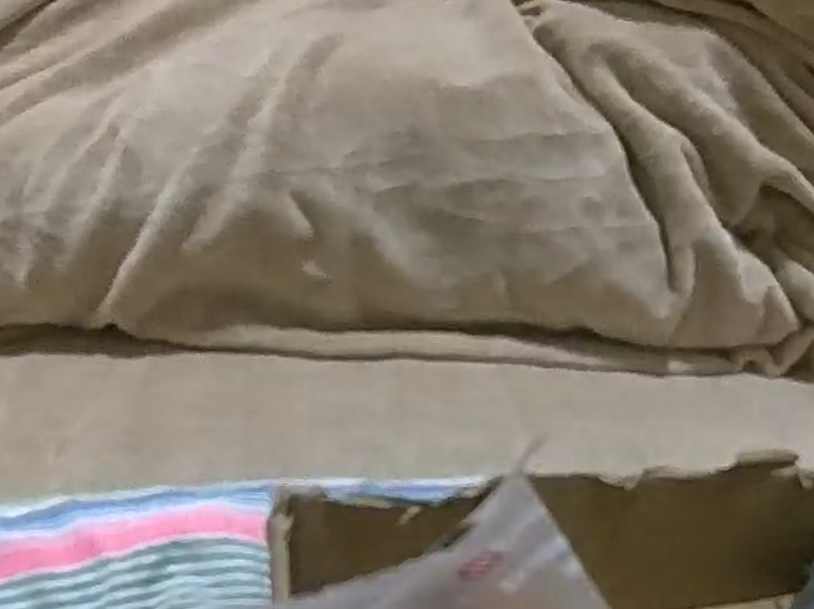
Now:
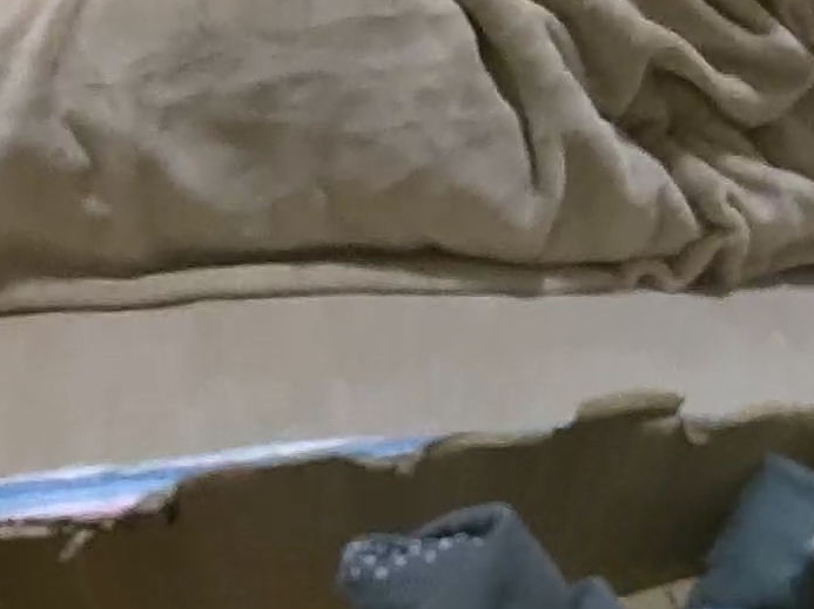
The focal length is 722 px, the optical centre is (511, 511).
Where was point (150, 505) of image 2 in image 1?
[467, 493]
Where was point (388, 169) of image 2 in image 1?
[557, 264]
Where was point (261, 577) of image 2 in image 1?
hidden
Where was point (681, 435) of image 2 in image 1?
[796, 481]
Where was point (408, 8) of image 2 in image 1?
[575, 129]
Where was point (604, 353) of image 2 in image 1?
[720, 425]
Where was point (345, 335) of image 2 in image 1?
[518, 396]
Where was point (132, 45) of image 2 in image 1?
[352, 137]
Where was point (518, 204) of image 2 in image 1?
[657, 299]
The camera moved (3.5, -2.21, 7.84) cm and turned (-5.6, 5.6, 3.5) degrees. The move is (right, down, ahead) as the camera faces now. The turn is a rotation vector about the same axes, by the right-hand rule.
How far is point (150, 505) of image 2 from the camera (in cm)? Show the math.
Same point in image 1: (467, 493)
Lens distortion: too large to triangulate
Depth ≈ 12.5 cm
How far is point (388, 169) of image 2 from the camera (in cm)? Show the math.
Same point in image 1: (557, 264)
Lens distortion: too large to triangulate
Depth ≈ 30.4 cm
